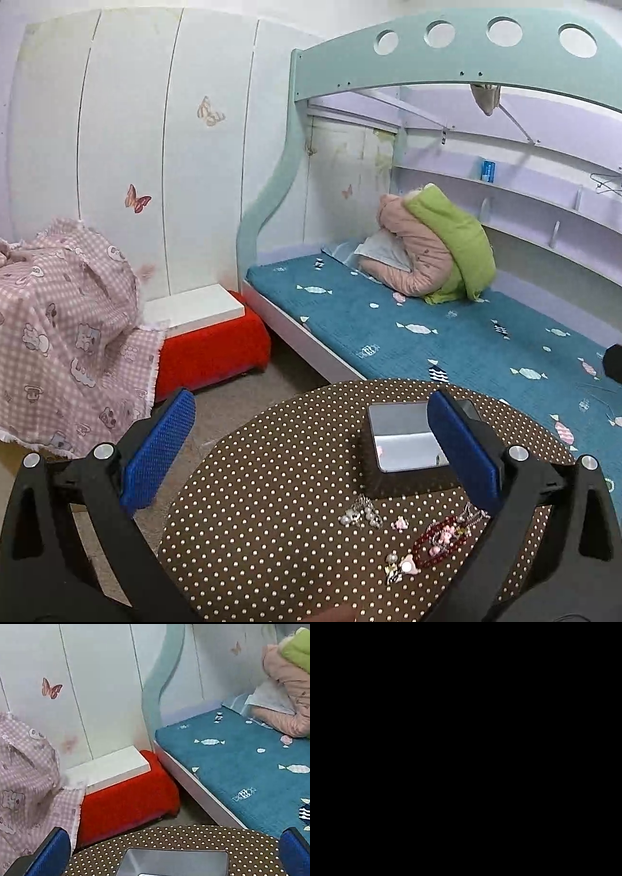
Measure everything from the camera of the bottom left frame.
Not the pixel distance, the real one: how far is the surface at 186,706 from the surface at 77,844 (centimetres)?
around 107.5 centimetres

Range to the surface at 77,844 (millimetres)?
around 1321 millimetres

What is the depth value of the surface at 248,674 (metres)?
around 1.741 metres

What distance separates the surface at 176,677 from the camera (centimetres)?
around 158.3 centimetres

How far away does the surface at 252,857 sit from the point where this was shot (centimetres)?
around 35.6 centimetres

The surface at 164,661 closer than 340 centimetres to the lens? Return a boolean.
true

